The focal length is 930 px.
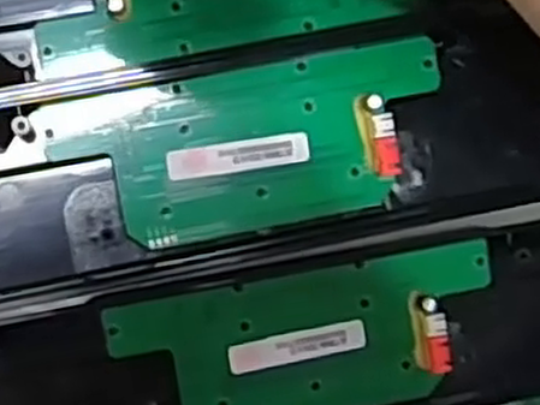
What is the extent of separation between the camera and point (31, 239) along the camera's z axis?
315mm

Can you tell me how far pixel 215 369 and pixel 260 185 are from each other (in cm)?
6.5

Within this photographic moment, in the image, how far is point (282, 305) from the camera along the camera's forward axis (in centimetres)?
32.3

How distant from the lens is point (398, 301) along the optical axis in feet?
1.095

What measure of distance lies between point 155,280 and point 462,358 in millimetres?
117

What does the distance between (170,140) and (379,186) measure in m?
0.075

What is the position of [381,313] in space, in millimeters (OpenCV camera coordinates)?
(40, 39, 333)

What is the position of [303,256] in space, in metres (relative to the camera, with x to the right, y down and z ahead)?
(0.012, 0.020, 0.337)

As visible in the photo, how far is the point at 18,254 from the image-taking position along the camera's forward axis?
1.030ft

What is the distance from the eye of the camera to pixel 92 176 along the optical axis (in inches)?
12.53

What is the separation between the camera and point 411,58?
0.334 meters

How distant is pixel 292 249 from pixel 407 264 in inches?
1.61

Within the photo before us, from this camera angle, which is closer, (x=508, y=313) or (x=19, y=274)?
(x=19, y=274)

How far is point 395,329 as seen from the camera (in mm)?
334

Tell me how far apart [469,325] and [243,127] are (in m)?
0.111

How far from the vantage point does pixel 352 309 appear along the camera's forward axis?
329 millimetres

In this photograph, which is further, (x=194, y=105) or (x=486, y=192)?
(x=486, y=192)

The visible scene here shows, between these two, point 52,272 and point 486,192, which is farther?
point 486,192

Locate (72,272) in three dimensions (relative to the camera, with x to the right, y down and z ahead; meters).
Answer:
(-0.068, 0.024, 0.319)

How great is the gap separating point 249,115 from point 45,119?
69 mm

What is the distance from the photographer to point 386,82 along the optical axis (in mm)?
330
